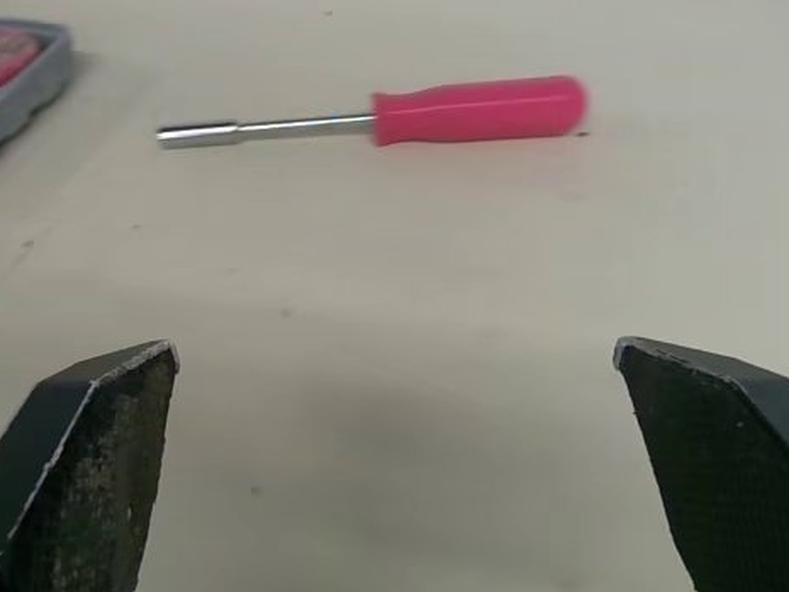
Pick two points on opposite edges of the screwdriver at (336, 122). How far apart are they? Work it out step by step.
Actual span ≈ 16.8 cm
Opposite edges: (158, 135), (586, 104)
Apparent span = √((586 - 158)² + (135 - 104)²) = 429 px
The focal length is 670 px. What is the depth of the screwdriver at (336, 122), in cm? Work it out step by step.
Depth = focal length · actual span / apparent span = 670 · 16.8 / 429 = 26.2 cm
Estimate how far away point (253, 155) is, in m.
0.27
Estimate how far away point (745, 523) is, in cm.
7.0
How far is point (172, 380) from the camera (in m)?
0.10
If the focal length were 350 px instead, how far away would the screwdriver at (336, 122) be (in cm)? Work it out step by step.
Depth = focal length · actual span / apparent span = 350 · 16.8 / 429 = 13.7 cm
